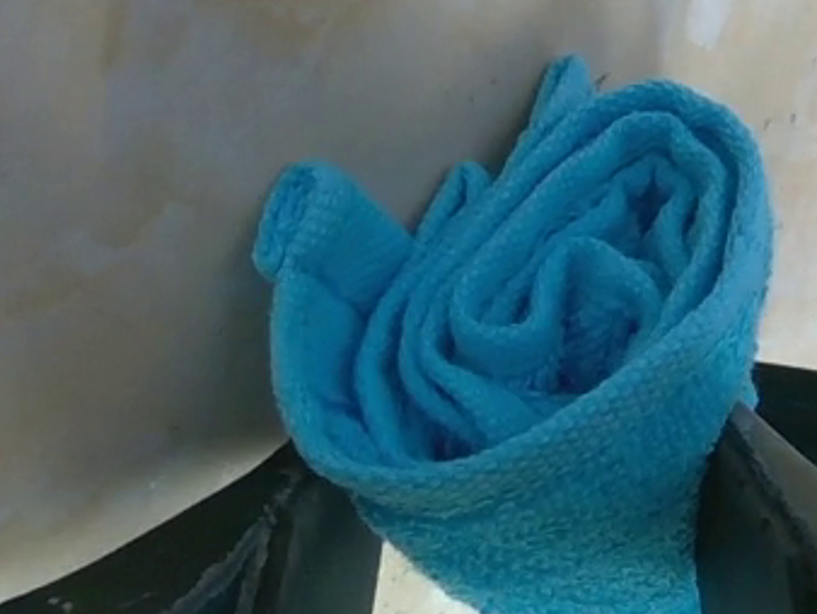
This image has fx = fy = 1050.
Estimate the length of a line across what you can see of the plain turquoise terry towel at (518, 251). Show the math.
Physical span ≈ 7.2 cm
Opposite edges: (446, 588), (559, 61)
Apparent span = sqrt((559 - 446)^2 + (588 - 61)^2) = 539 px
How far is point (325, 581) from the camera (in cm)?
10.5
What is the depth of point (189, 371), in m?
0.123
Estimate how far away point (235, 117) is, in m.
0.111
